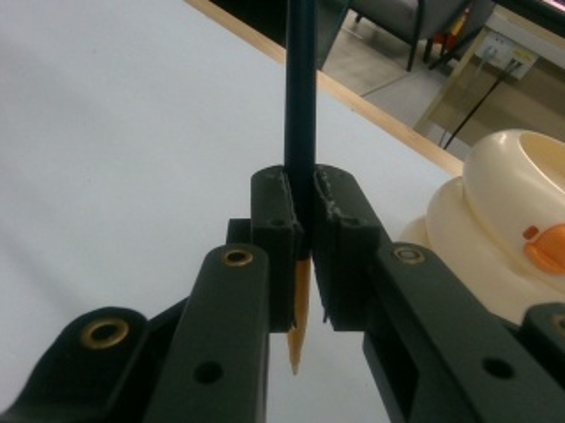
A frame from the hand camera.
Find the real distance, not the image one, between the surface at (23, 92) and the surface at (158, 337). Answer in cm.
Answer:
24.3 cm
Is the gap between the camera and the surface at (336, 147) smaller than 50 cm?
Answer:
yes
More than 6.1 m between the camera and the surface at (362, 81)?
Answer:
no
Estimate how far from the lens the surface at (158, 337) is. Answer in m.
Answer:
0.063 m
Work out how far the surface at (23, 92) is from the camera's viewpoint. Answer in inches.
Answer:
9.3 in
